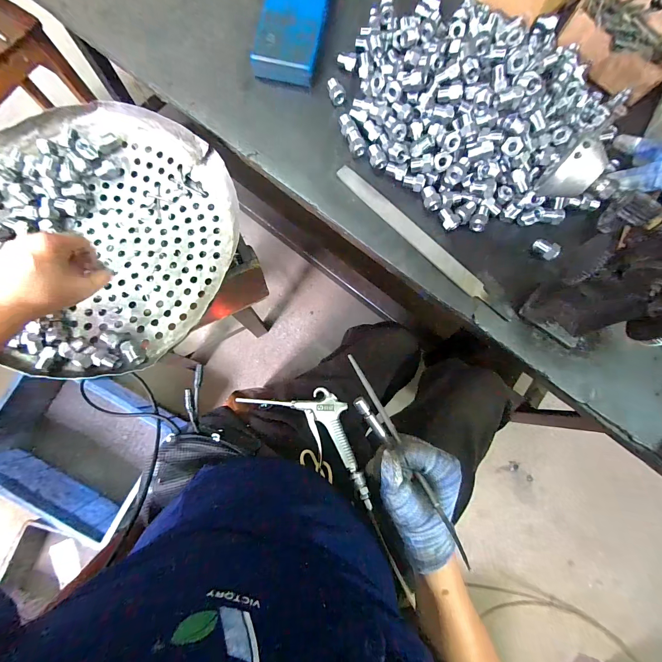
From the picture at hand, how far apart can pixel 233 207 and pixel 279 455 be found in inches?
14.32

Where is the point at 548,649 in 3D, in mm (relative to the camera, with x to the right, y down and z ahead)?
(610, 890, 860)

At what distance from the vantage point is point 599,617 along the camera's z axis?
90.0cm

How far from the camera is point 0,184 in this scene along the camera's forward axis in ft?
1.41

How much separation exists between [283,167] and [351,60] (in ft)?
0.63

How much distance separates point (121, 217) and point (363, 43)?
0.45 m

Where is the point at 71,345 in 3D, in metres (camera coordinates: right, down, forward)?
(-0.331, 0.019, 0.392)

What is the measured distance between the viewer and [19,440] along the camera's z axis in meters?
0.87

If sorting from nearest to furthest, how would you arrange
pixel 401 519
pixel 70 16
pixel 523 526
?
pixel 401 519 < pixel 70 16 < pixel 523 526

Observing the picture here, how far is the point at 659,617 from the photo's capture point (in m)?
0.93

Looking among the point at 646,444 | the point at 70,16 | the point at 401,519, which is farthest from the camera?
the point at 70,16

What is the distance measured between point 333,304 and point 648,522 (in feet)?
4.26

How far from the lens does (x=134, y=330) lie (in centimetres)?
42.0

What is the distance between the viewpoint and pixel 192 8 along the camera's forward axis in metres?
0.48

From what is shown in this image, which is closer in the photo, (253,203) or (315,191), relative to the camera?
(315,191)

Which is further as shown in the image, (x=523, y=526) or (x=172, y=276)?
(x=523, y=526)

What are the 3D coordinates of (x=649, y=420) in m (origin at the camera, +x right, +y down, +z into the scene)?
(0.411, 0.116, 0.397)

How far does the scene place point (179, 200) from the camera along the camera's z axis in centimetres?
46.4

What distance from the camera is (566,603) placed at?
88.8 centimetres

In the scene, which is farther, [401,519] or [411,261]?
[411,261]

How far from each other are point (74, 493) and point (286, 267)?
2.797 feet

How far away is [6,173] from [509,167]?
688 mm

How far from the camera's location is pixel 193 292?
43.3 cm
